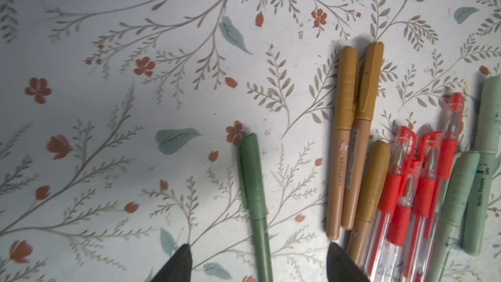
### How broad is the dark green pen cap at x=248, y=147?
approx. 0.7 inches

### how long the dark green pen cap at x=248, y=147 is?
approx. 2.2 inches

